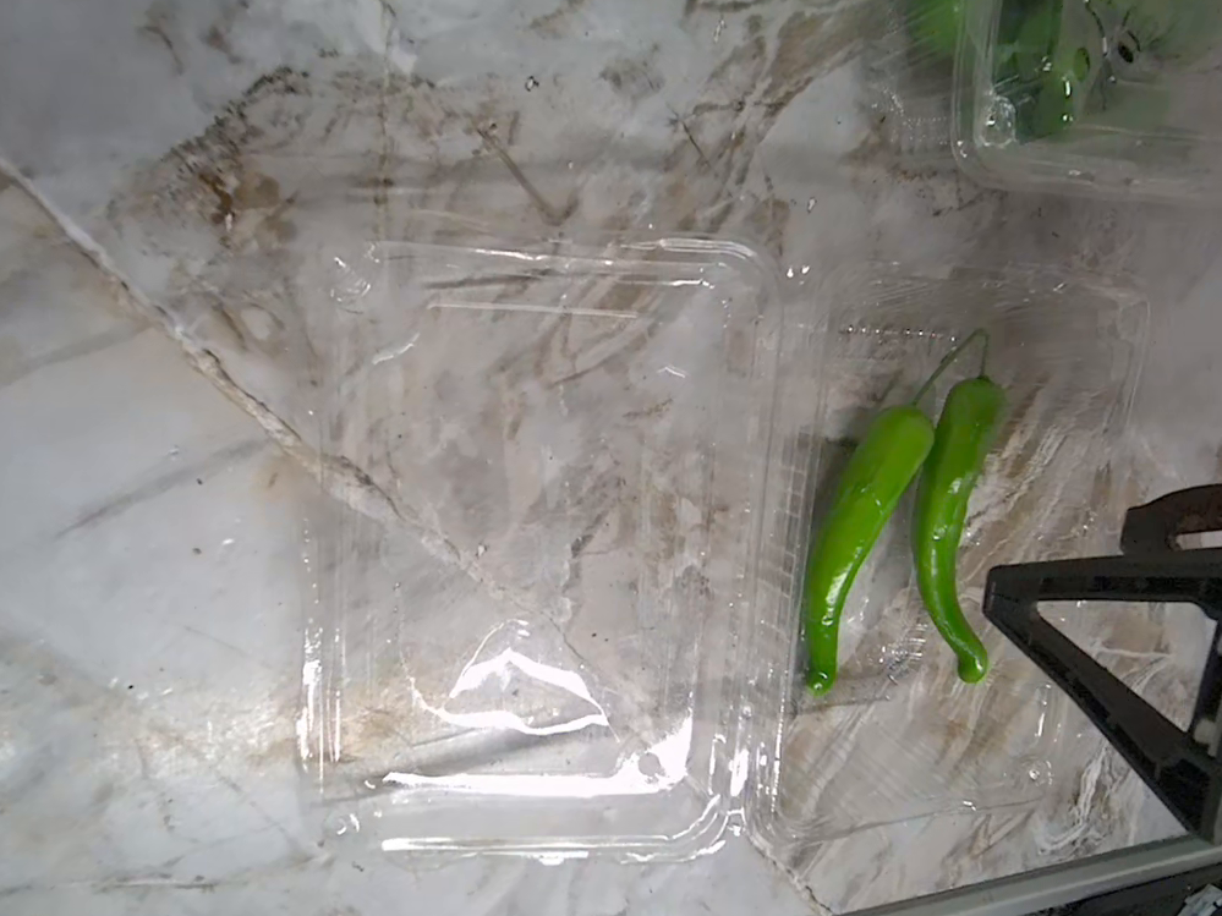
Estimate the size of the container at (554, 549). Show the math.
Physical span: about 19.2 cm
Opposite edges: (542, 857), (571, 251)
Span in pixels = sqrt((571 - 542)^2 + (857 - 251)^2) = 607 px
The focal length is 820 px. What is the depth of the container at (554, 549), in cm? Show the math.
Distance from the camera = focal length * physical span / span in pixels = 820 * 19.2 / 607 = 25.9 cm
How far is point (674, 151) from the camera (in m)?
0.255
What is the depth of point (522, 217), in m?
0.242
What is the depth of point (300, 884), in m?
0.262
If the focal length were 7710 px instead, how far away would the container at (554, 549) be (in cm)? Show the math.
Distance from the camera = focal length * physical span / span in pixels = 7710 * 19.2 / 607 = 243.9 cm
